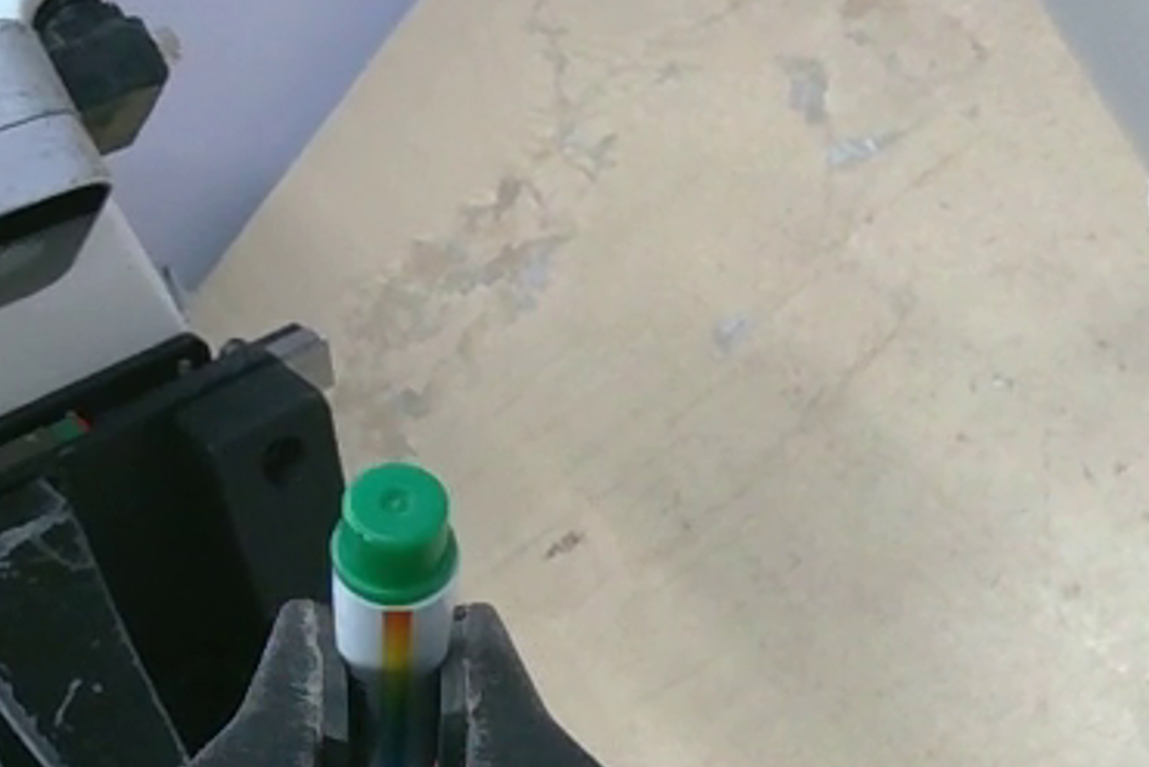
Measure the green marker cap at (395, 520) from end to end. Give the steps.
Real size ≈ 1.2 cm
Opposite edges: (395, 464), (395, 607)
Size in the image = 607 − 464 = 143 px
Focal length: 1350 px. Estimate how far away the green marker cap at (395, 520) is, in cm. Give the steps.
Depth = focal length × real size / size in the image = 1350 × 1.2 / 143 = 11.3 cm
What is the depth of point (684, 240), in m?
0.472
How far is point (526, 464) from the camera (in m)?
0.482
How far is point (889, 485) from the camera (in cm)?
37.0
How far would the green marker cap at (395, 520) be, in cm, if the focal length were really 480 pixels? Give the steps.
Depth = focal length × real size / size in the image = 480 × 1.2 / 143 = 4.0 cm
